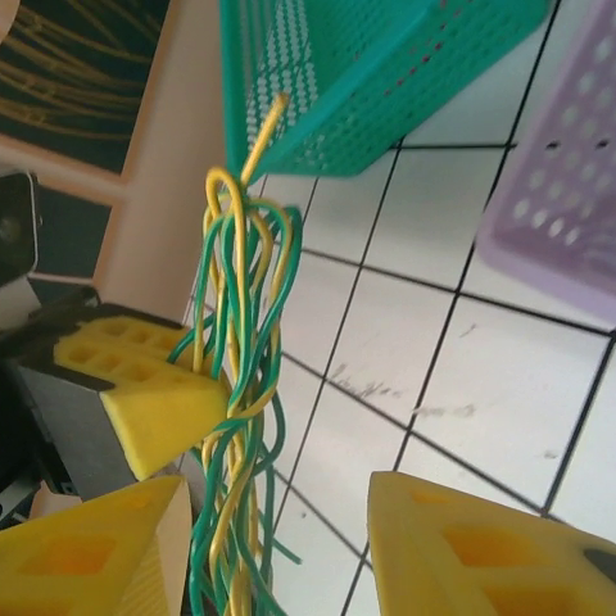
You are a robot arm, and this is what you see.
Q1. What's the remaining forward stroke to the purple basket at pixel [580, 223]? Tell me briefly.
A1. 7.3 in or so.

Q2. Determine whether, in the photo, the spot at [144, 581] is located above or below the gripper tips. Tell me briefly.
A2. In the photo, the spot at [144, 581] is below the gripper tips.

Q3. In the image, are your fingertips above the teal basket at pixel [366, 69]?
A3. Nope.

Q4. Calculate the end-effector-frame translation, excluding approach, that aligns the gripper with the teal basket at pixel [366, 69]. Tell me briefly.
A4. Just 2.2 in right and 2.7 in up.

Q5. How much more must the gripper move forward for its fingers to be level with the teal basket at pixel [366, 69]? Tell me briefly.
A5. About 10.3 in.

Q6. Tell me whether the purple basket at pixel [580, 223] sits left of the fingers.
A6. Nope

